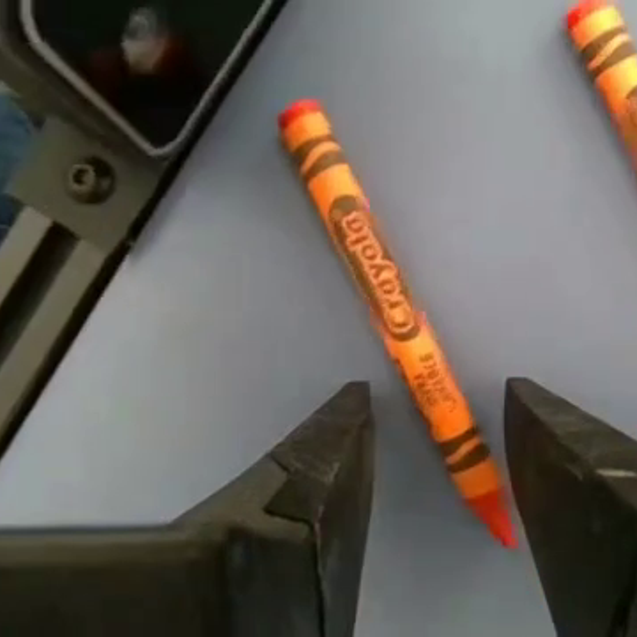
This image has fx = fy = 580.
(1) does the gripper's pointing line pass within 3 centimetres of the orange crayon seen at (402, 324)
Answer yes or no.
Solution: yes
